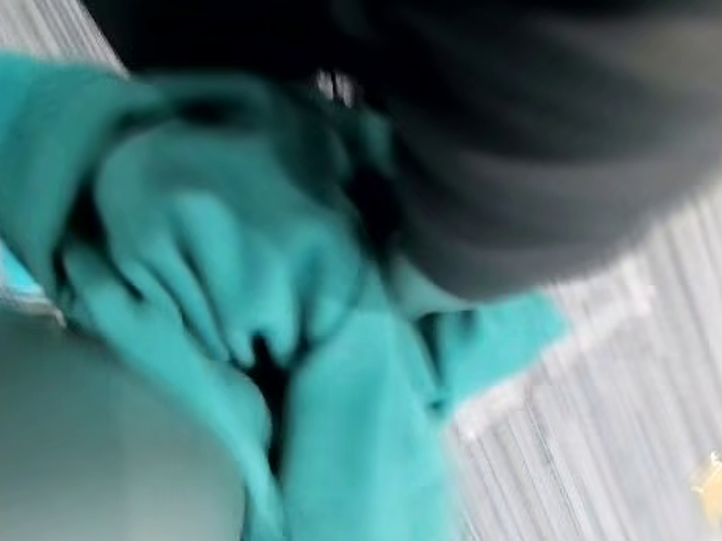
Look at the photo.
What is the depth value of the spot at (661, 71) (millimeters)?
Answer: 88 millimeters
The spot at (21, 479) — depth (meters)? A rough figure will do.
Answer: 0.06 meters
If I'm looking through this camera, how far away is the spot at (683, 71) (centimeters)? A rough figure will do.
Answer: 9 centimeters
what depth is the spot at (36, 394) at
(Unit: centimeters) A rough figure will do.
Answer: 6 centimeters
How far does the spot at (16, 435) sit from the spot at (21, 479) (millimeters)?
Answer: 6 millimeters
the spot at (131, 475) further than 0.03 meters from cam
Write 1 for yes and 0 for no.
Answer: 1
